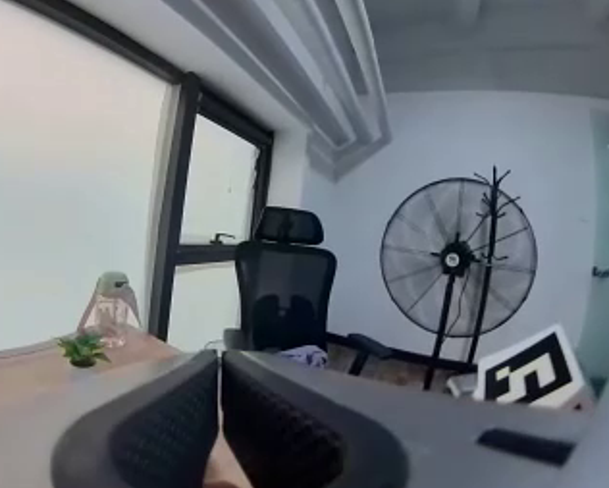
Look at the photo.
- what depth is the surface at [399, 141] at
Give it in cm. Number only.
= 277.0
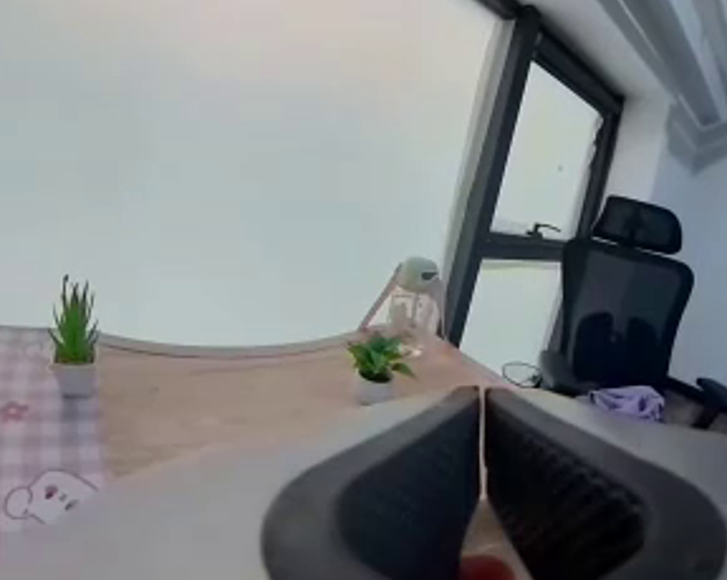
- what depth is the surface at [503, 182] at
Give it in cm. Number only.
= 133.8
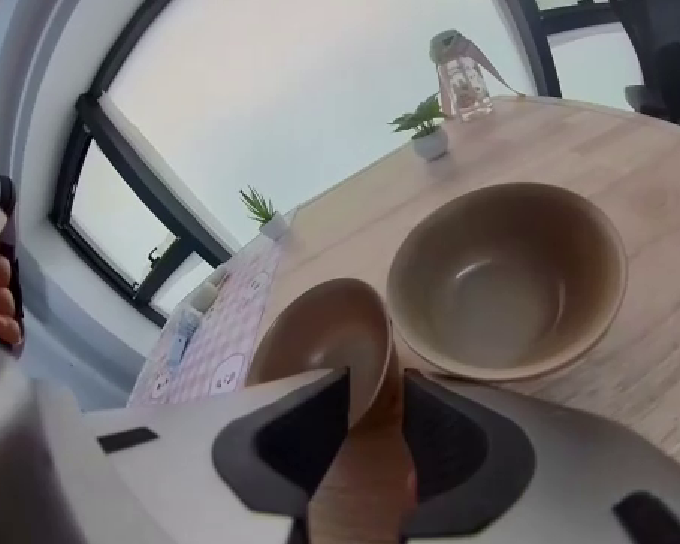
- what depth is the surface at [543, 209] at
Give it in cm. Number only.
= 9.4
